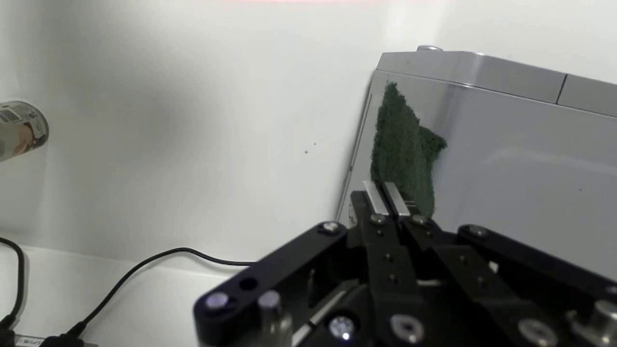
- which is deeper the spot at pixel (143, 259) or the spot at pixel (482, 169)
= spot at pixel (143, 259)
- How far does the spot at pixel (262, 235) lie from the point of view of this shot in millimeters? Just the number.
= 560
- What's the spatial distance between the spot at pixel (262, 235) and the spot at pixel (594, 110) in millimeters? Just the number.
= 451
- The spot at pixel (594, 110) is how far from the camera in millimeters? Just the number.
= 251
- Could you check if the spot at pixel (353, 181) is closer to the camera than 220mm?
= nope
- Checking: how far is the spot at pixel (37, 80) from my camera right now in millimeters? Just the number.
= 457
